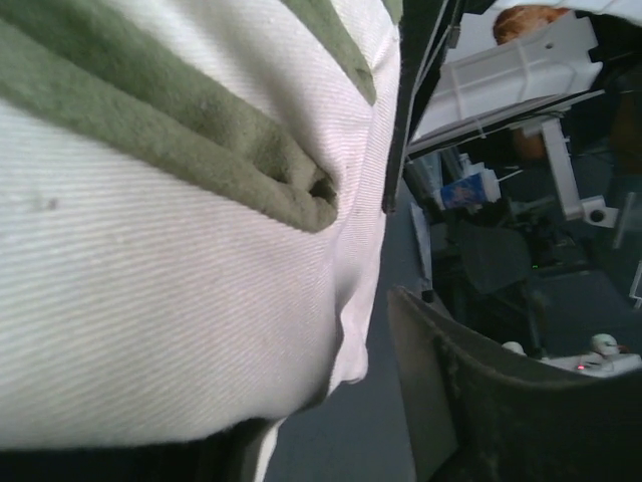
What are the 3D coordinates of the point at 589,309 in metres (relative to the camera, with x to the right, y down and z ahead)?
(2.276, 0.537, 3.207)

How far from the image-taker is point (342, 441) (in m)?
0.459

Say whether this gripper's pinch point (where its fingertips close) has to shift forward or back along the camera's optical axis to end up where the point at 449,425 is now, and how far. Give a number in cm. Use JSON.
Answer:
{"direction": "back", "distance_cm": 7.2}

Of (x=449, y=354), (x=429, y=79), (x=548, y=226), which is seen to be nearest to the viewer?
(x=449, y=354)

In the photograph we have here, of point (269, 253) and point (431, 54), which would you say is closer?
point (269, 253)

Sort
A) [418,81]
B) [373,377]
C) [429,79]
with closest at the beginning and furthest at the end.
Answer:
1. [418,81]
2. [429,79]
3. [373,377]

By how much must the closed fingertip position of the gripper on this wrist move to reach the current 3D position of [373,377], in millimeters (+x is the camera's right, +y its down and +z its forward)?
(87, 171, 414)

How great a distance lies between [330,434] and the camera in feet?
1.453

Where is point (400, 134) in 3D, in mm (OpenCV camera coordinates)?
(29, -36, 129)

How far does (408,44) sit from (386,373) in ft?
1.819

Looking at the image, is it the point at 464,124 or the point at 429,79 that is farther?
the point at 464,124

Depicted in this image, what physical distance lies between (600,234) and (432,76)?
786 millimetres

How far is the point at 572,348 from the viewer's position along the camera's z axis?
3.211 meters

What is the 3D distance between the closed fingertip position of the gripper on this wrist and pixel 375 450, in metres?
0.456

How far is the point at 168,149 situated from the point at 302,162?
26mm

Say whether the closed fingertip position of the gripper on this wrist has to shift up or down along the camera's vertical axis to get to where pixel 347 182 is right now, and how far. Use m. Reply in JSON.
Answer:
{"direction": "up", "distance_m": 0.031}

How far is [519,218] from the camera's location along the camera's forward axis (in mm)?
3430

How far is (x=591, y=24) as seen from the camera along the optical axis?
36.2 cm

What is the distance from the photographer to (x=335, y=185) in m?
0.074

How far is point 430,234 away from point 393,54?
958 millimetres

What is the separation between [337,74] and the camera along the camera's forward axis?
7.0 cm

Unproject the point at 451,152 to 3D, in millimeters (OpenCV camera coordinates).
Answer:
(467, -312, 1322)

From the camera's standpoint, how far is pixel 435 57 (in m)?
0.165

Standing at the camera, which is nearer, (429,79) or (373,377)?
(429,79)

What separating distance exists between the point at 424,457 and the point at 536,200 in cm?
394.9

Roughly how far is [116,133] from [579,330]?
3938 millimetres

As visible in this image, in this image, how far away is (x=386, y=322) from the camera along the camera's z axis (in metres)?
0.652
